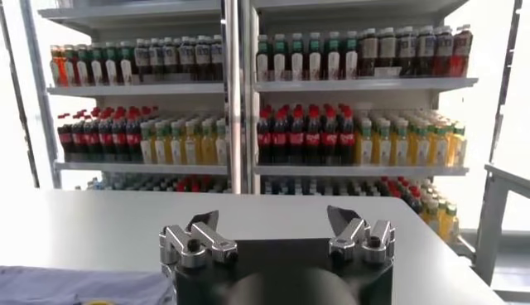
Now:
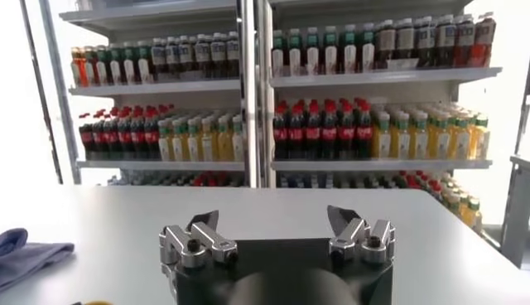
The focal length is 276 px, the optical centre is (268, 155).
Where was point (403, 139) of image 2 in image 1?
[384, 146]
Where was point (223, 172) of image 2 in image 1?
[207, 176]
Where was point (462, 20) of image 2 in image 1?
[441, 31]
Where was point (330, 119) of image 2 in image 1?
[313, 125]
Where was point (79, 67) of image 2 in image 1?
[58, 66]
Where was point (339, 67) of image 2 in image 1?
[323, 73]
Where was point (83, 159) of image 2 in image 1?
[62, 161]
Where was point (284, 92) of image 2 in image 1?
[269, 97]
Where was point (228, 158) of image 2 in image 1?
[212, 162]
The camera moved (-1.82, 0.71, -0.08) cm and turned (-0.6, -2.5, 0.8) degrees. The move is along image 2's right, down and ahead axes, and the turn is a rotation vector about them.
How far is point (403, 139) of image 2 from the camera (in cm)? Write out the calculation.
In image 1: (384, 146)
Lens distortion: small
Without the rotation = (384, 146) rotated by (0.6, 2.5, -0.8) degrees = (398, 141)
Disparity in x = 398 - 403 = -5 px, too small to triangulate
Depth: about 110.8 cm
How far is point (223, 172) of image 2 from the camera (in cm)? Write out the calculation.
In image 1: (207, 176)
Lens distortion: small
Without the rotation = (207, 176) rotated by (0.6, 2.5, -0.8) degrees = (220, 174)
Disparity in x = 220 - 223 = -3 px, too small to triangulate
Depth: about 144.8 cm
